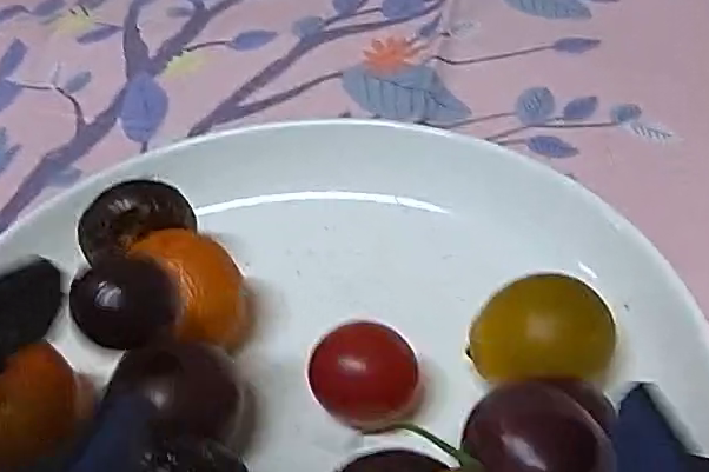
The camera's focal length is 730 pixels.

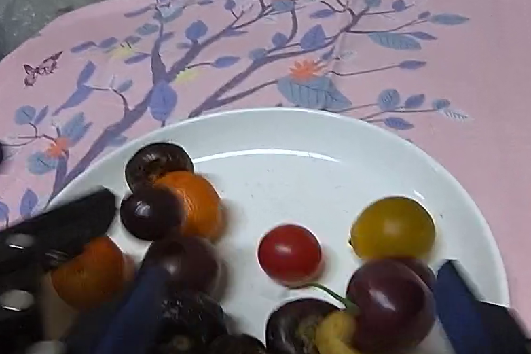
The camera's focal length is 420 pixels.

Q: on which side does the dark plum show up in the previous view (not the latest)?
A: Right
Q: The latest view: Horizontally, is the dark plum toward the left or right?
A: Right
